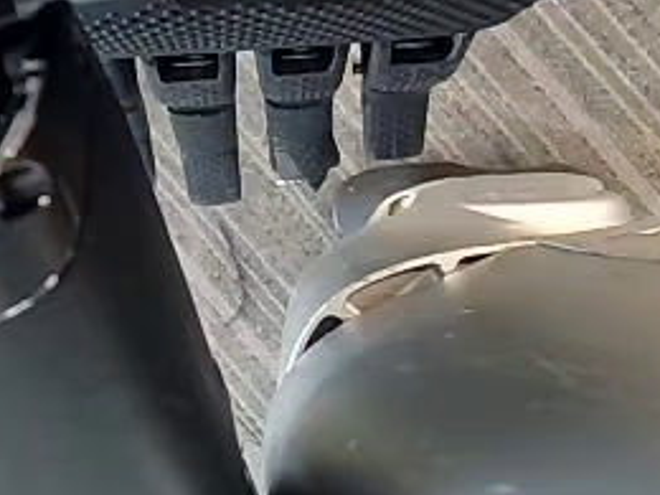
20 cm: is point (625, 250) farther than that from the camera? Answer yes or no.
No
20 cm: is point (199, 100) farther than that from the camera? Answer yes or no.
No
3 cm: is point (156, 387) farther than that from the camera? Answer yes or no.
Yes
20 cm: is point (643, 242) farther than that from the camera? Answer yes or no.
No
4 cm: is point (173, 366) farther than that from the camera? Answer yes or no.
Yes
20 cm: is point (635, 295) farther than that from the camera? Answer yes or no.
No
